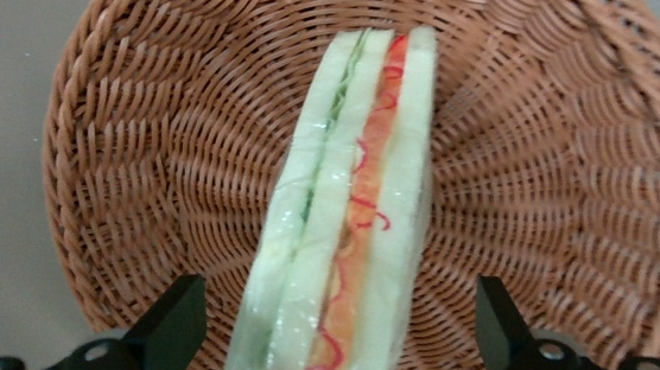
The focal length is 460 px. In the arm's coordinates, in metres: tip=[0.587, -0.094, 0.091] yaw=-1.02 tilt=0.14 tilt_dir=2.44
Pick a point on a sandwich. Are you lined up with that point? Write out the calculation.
Sandwich: at (351, 236)
Where the gripper would land: (344, 282)
Offset right in the image ≈ 0.005 m
Offset up in the image ≈ 0.022 m
Image right, in the arm's axes = (cos(yaw), sin(yaw)) = (cos(-1.02), sin(-1.02)) = (0.523, -0.852)
Image up, in the arm's axes = (-sin(yaw), cos(yaw)) = (0.852, 0.523)
Move = offset right · image right + offset up · image up = 0.005 · (0.523, -0.852) + 0.022 · (0.852, 0.523) = (0.021, 0.007) m
Goal = tip + move = (0.587, -0.094) + (0.021, 0.007) = (0.608, -0.087) m
Distance to move = √(0.021² + 0.007²) = 0.022 m
Lined up (within 0.02 m)? 0.022 ≥ 0.02, so no
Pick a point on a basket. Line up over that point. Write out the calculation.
Basket: at (173, 117)
Where the gripper would land: (344, 282)
Offset right in the image ≈ -0.108 m
Offset up in the image ≈ 0.044 m
Image right, in the arm's axes = (cos(yaw), sin(yaw)) = (cos(-1.02), sin(-1.02)) = (0.523, -0.852)
Image up, in the arm's axes = (-sin(yaw), cos(yaw)) = (0.852, 0.523)
Move = offset right · image right + offset up · image up = -0.108 · (0.523, -0.852) + 0.044 · (0.852, 0.523) = (-0.019, 0.115) m
Goal = tip + move = (0.587, -0.094) + (-0.019, 0.115) = (0.568, 0.021) m
Distance to move = √((-0.019)² + 0.115²) = 0.117 m
Already lined up (within 0.02 m)? 0.117 ≥ 0.02, so no
